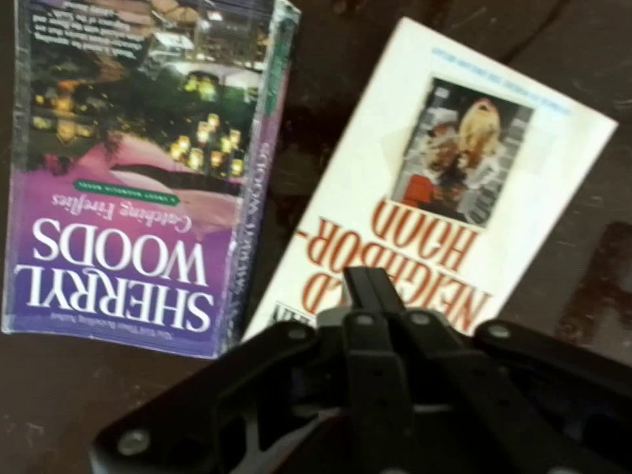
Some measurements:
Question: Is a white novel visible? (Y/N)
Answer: Y

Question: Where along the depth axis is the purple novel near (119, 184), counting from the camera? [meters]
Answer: 0.212

